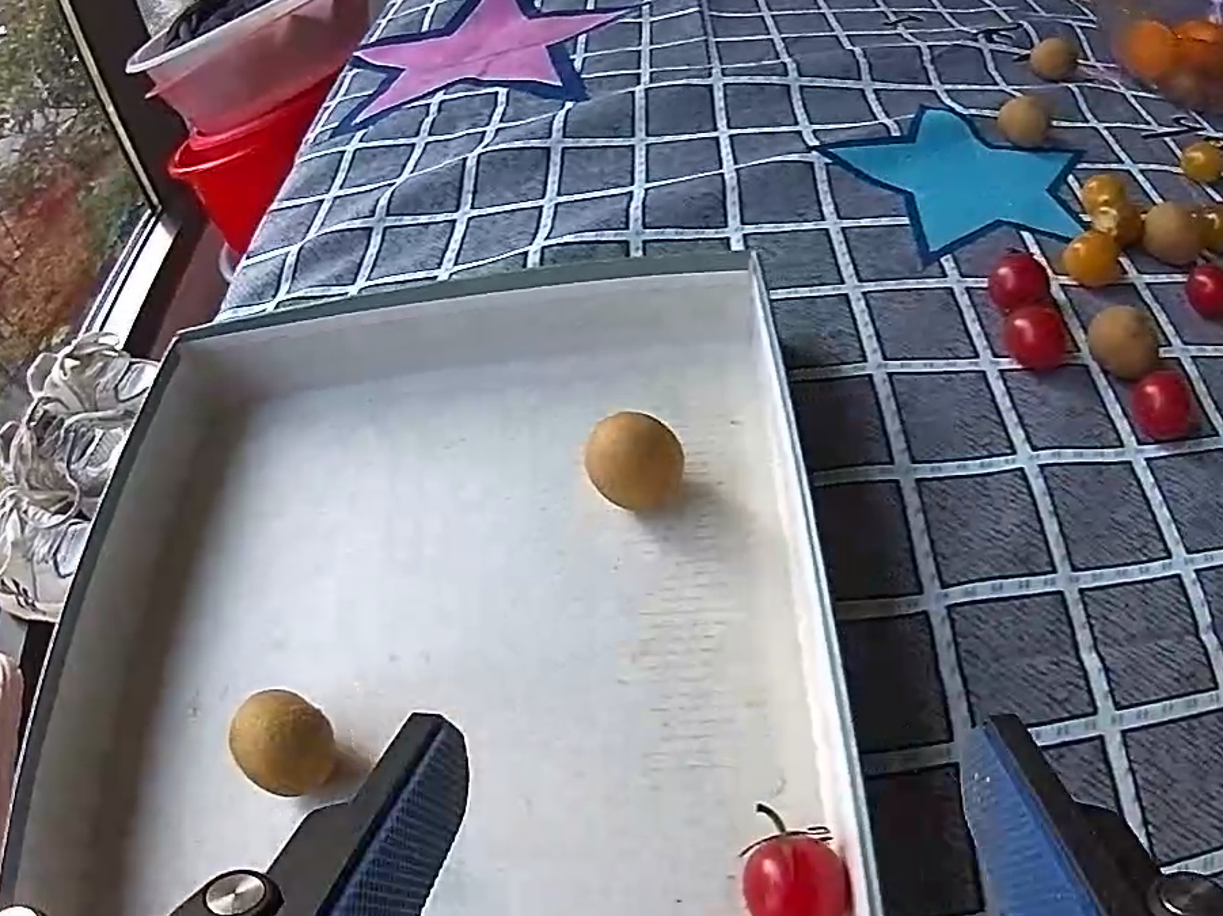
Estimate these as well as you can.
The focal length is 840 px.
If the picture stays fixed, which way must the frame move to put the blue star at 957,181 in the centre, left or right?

right

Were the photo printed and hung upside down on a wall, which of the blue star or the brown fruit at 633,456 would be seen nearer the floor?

the blue star

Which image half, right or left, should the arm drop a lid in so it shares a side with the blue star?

right

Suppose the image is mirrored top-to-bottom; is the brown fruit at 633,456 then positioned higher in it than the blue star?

yes

